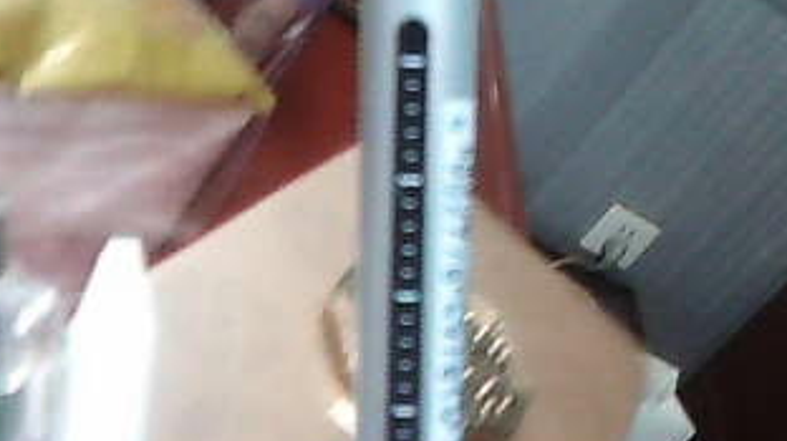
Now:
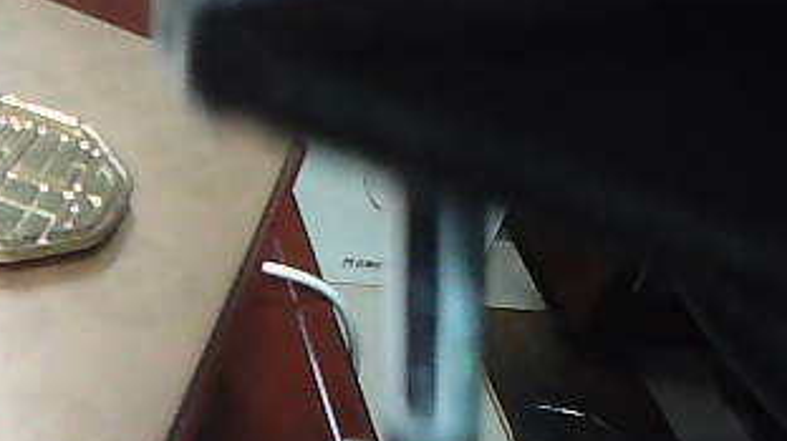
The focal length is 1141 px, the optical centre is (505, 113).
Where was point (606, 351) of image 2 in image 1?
out of view
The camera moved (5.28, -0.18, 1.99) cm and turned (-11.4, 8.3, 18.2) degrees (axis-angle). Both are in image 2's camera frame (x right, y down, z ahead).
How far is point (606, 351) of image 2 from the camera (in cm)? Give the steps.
Match in image 1: out of view, so can't triangulate
Depth ≈ 155.9 cm
